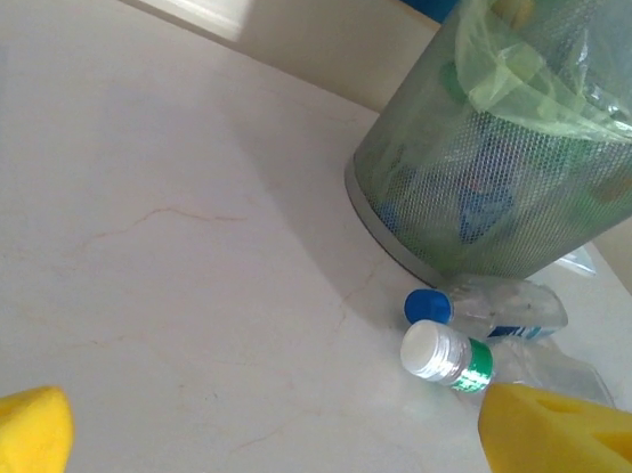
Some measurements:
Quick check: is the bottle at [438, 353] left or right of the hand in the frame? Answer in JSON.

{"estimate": "right"}

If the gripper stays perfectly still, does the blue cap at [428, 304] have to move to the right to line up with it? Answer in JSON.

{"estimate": false}

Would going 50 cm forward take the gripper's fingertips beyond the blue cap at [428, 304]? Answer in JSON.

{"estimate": true}

